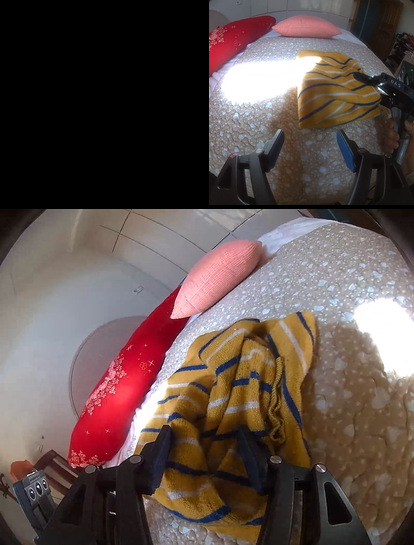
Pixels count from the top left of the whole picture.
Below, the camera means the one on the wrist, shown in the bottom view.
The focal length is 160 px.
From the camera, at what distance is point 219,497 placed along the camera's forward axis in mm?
84

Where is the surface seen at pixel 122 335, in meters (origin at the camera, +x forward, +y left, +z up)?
(1.510, 0.895, 0.570)

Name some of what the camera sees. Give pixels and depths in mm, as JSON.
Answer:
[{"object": "garment", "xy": [233, 395], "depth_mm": 116}]

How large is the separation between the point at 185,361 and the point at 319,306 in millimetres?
190

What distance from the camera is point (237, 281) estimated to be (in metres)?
0.42

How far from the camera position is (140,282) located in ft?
5.93

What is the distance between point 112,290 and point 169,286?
90.5cm

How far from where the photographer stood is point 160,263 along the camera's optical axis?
5.552 ft

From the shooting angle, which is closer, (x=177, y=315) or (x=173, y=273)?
(x=177, y=315)

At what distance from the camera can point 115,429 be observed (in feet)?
1.98

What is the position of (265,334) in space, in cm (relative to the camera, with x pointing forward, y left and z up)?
(15.3, -6.5, 5.6)

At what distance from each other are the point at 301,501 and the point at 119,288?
2383mm

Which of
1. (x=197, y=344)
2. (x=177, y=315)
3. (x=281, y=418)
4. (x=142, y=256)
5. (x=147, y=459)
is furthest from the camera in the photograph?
(x=142, y=256)

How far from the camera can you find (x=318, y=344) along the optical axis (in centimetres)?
12.5

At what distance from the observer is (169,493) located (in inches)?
3.57

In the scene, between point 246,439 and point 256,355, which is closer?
point 246,439

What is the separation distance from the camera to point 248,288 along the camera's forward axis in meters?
0.34

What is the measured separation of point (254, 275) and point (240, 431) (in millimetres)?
466
